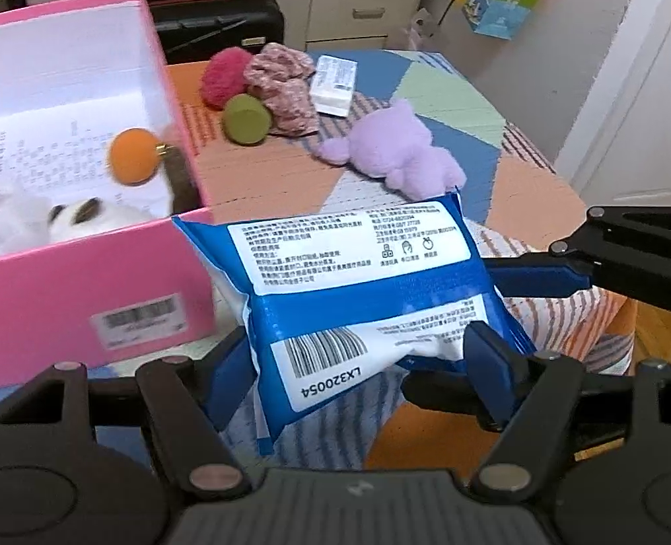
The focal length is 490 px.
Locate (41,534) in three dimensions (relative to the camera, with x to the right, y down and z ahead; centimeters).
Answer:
(-3.5, 3.2, 4.5)

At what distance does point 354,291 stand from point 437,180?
9.31 inches

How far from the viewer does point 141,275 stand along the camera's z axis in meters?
0.218

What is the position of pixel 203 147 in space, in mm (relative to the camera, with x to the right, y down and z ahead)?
(-113, -104, 398)

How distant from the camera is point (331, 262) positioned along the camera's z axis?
0.163 metres

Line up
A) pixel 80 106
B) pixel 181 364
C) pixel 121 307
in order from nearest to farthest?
pixel 181 364, pixel 121 307, pixel 80 106

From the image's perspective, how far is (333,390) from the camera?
0.148 m

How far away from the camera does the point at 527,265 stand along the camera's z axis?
0.193m

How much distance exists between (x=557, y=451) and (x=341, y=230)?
116 millimetres

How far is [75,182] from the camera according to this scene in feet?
1.139

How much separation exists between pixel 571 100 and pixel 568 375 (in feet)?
3.134

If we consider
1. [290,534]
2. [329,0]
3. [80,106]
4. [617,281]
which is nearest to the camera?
[290,534]

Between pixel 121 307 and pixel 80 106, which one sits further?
pixel 80 106

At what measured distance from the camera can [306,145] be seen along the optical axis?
1.376 feet

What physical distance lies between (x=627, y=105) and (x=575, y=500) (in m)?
1.060

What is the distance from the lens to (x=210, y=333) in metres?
0.288

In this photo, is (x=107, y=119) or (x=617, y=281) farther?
(x=107, y=119)

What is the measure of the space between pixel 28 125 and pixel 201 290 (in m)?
0.288

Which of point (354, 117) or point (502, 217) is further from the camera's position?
point (354, 117)

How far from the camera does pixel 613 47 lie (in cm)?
73.1

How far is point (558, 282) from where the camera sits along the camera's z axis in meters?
0.187

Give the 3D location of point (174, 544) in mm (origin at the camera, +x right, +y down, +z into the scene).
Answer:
(-18, 31, 48)

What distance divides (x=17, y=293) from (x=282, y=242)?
5.26 inches
